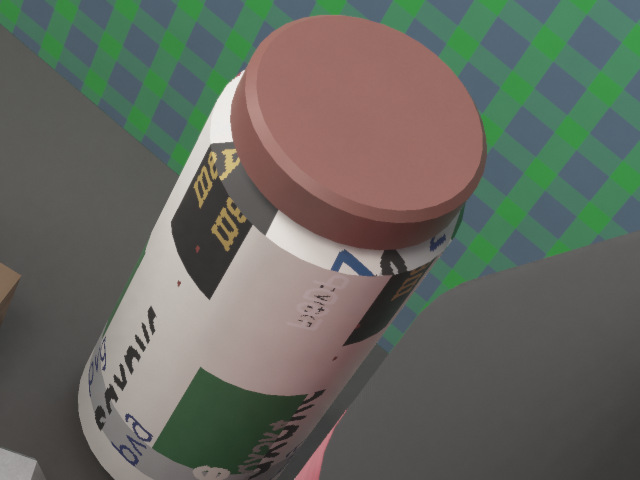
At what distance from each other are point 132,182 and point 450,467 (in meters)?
0.280

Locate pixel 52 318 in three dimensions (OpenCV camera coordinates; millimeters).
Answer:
(-79, 23, 526)

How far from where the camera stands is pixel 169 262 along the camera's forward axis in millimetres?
435

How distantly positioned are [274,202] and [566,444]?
0.411ft

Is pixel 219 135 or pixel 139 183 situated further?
pixel 139 183

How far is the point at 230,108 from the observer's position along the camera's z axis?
41.4 cm

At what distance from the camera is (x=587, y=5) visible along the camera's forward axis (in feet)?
2.785

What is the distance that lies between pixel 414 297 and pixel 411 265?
24.61 inches

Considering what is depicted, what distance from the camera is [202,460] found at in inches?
18.64

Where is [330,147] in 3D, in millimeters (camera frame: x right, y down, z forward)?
(2, -21, 395)

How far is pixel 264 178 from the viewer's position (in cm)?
39.5

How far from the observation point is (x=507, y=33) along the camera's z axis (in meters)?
0.886

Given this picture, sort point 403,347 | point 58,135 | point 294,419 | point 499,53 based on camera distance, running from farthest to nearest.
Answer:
point 499,53, point 58,135, point 294,419, point 403,347

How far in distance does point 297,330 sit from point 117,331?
0.070 meters

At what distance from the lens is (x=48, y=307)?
1.730 feet

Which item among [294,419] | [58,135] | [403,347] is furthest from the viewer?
[58,135]

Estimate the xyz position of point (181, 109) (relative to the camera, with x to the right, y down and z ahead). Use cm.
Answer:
(-8.3, -7.8, 105.9)

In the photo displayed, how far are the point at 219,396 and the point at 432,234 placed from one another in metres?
0.078

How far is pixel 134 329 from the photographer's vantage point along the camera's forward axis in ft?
1.508

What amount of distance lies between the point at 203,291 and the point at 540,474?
150mm

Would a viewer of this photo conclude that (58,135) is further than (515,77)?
No

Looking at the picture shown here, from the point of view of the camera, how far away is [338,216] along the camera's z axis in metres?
0.391
